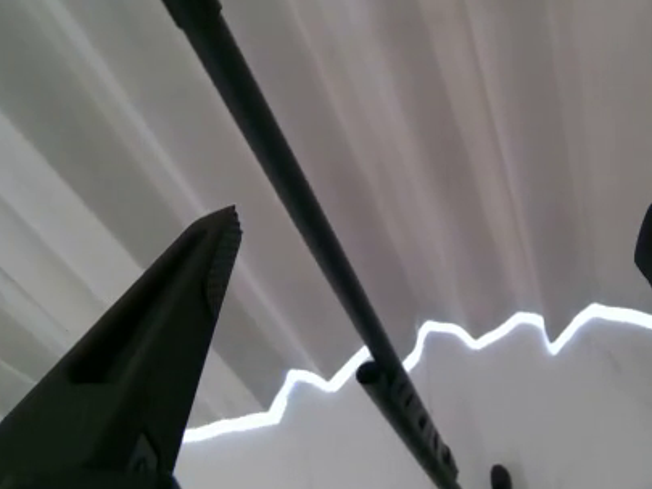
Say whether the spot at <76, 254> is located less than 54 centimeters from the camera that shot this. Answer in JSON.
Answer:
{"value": false}
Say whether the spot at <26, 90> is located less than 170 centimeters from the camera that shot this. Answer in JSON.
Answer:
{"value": true}
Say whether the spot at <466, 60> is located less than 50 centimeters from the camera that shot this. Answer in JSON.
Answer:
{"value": false}
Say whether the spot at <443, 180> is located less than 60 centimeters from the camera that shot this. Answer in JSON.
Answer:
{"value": false}
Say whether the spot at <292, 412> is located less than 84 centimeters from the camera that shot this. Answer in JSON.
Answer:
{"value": false}
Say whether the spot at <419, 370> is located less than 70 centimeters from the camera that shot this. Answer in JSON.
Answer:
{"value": false}
